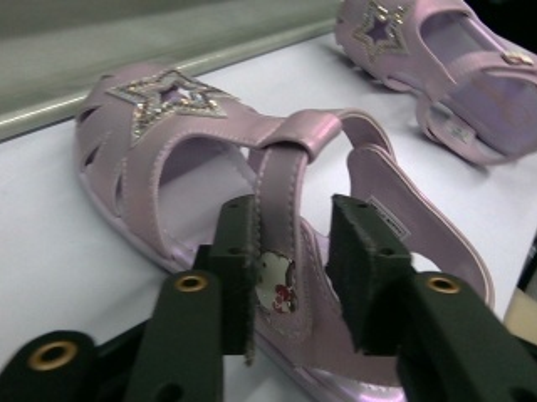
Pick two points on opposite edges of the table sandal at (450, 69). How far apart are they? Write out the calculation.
True size ≈ 7.5 cm
Endpoints: (416, 117), (483, 25)
Apparent size = √((483 − 416)² + (117 − 25)²) = 114 px
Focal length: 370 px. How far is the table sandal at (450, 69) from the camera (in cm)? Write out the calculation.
Distance from the camera = focal length × true size / apparent size = 370 × 7.5 / 114 = 24.3 cm
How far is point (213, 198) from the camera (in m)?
0.171
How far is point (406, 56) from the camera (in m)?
0.236
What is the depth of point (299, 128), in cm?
9.1
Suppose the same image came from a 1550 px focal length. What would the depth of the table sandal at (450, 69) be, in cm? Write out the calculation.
Distance from the camera = focal length × true size / apparent size = 1550 × 7.5 / 114 = 102.0 cm
